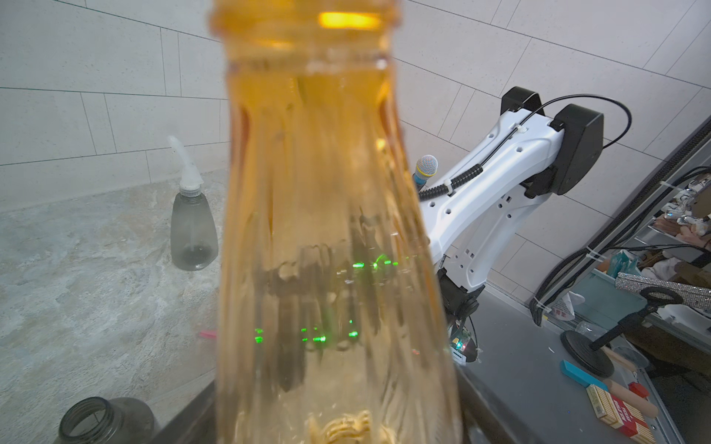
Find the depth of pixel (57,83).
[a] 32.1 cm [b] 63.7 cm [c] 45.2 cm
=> [c] 45.2 cm
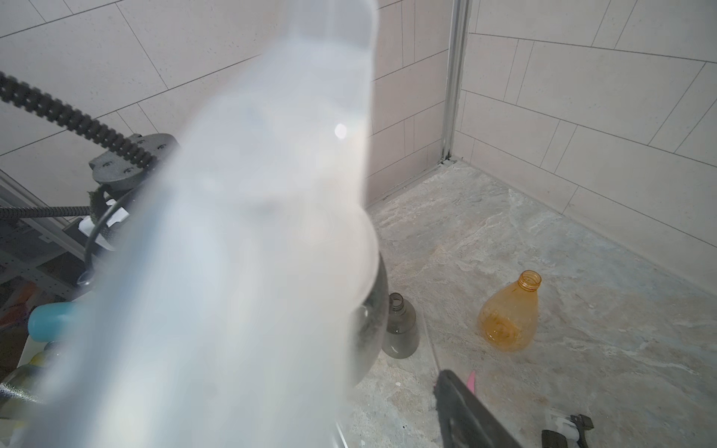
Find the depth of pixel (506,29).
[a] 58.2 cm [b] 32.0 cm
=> [a] 58.2 cm
